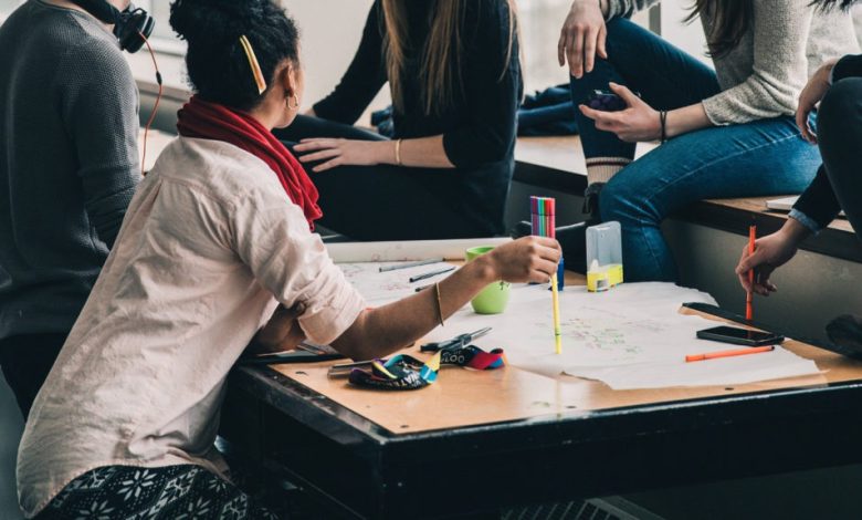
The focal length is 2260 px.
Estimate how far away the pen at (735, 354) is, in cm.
344.9
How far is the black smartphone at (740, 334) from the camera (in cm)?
354.0
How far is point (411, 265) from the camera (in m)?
4.16
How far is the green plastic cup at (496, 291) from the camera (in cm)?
376.9
